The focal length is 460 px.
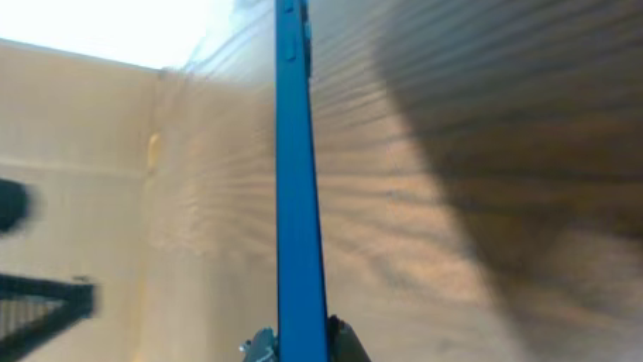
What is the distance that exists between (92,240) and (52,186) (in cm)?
11.9

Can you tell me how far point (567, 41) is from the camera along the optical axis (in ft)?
0.447

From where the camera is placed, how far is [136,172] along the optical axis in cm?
86.7

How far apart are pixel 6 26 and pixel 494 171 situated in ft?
2.811

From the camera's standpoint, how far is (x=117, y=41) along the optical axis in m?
0.775

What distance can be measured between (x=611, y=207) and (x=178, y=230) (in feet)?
1.807

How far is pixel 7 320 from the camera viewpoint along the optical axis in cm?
22.0

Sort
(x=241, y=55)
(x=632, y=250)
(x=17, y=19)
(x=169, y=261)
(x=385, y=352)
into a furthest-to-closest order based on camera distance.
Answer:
(x=17, y=19), (x=169, y=261), (x=241, y=55), (x=385, y=352), (x=632, y=250)

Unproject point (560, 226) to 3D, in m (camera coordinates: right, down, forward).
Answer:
(0.066, 0.013, 0.130)

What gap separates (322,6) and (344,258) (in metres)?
0.156

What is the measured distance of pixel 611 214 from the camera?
11.9cm

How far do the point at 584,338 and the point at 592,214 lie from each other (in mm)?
32

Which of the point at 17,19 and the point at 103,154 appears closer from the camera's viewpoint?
the point at 17,19

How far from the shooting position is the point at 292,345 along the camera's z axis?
0.228 feet

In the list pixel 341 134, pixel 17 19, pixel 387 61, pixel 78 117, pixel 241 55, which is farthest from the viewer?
pixel 78 117

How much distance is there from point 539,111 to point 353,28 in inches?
5.13

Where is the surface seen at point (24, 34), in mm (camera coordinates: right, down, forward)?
(-515, -254, 764)

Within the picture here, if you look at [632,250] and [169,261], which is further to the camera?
[169,261]

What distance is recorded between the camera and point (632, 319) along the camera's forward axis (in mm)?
111

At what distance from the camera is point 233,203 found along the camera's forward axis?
396mm

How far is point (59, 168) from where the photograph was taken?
2.622 feet

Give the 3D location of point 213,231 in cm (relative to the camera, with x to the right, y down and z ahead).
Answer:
(-10.6, 5.0, 44.2)

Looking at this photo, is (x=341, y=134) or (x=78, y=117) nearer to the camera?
(x=341, y=134)
